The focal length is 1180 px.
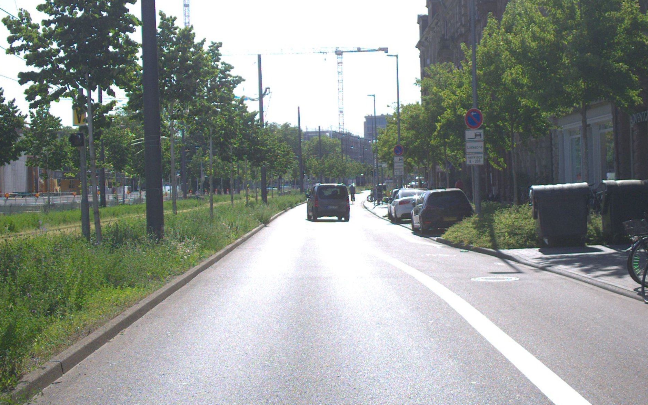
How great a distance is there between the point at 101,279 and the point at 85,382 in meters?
4.75

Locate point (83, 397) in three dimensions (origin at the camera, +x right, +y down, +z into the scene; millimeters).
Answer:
(-1758, 1416, 8628)

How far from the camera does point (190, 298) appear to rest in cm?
1625

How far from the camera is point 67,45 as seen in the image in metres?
19.3

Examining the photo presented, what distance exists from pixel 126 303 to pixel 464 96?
3489 cm

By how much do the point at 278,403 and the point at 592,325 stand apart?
18.3 ft

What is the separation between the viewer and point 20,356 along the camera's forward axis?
29.0 feet

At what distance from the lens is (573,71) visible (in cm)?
2905

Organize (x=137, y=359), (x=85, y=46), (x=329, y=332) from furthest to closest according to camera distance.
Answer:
1. (x=85, y=46)
2. (x=329, y=332)
3. (x=137, y=359)

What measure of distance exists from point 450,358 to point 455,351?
0.69 metres

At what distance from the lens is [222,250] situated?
26592 millimetres

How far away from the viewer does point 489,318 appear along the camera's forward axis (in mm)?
13747

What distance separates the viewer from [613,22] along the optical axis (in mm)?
26658

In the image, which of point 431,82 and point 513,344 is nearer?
point 513,344

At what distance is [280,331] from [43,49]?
876 cm

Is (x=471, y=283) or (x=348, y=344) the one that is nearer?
(x=348, y=344)

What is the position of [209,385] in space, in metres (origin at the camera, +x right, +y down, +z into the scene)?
(-0.90, 1.42, 9.25)

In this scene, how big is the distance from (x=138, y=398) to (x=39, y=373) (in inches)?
38.8

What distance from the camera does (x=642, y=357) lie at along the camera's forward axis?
10623mm

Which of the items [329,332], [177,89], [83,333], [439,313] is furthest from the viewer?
[177,89]

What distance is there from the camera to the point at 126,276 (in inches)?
650

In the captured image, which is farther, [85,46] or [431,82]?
[431,82]

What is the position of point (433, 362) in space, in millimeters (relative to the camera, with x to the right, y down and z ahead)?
(965, 1400, 10414)
